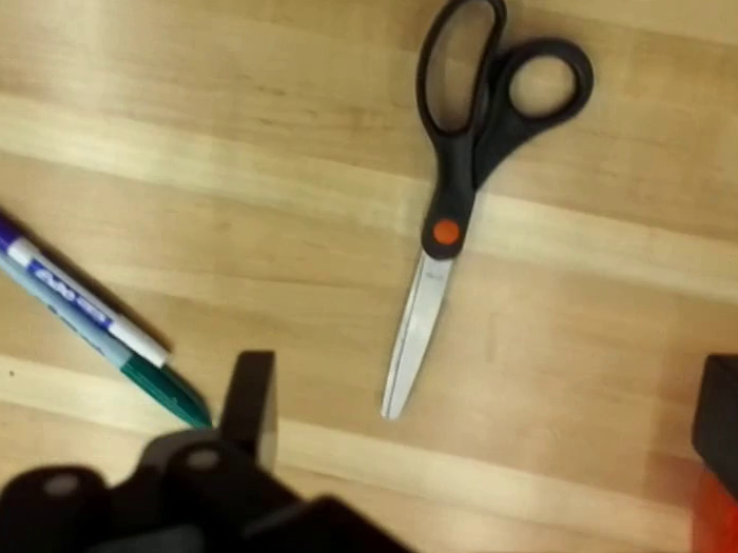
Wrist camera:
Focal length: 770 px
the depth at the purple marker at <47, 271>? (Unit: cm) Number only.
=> 36.1
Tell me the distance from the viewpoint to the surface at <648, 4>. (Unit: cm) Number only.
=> 31.7
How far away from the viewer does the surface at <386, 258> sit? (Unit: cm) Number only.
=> 35.7
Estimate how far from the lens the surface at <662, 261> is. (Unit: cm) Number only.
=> 34.7
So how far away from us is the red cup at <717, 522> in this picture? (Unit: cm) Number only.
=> 32.9
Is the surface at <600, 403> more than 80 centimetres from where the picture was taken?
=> no
